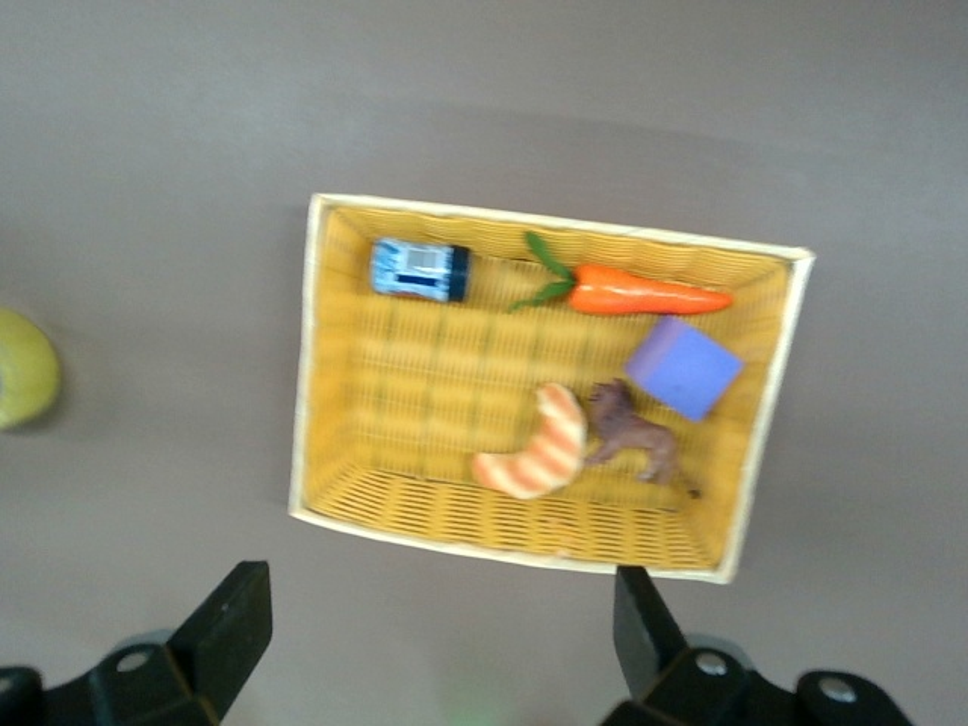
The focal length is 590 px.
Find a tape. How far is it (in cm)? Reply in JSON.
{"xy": [27, 359], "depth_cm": 52.4}
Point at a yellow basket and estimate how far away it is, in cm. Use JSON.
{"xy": [412, 384], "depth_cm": 54.5}
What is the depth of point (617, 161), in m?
0.50
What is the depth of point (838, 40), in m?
0.48
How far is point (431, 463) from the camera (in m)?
0.56
